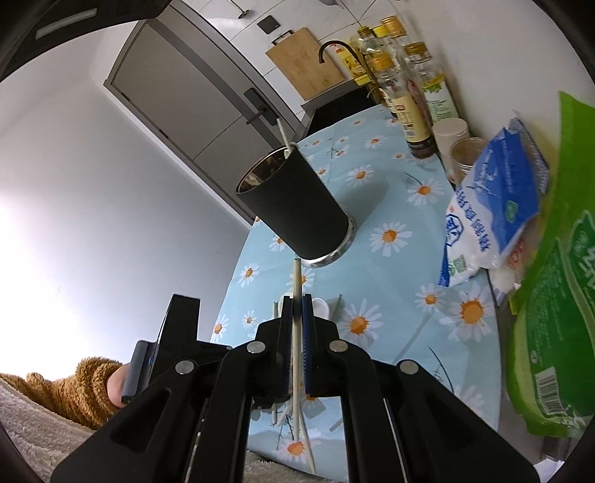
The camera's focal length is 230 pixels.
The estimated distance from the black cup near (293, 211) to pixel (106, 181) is 148.9 cm.
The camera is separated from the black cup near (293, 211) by 29.3 cm.
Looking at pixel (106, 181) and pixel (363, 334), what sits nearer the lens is pixel (363, 334).
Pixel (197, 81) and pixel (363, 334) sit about 151.5 cm from each other.
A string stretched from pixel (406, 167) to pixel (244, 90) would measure 114.5 cm.
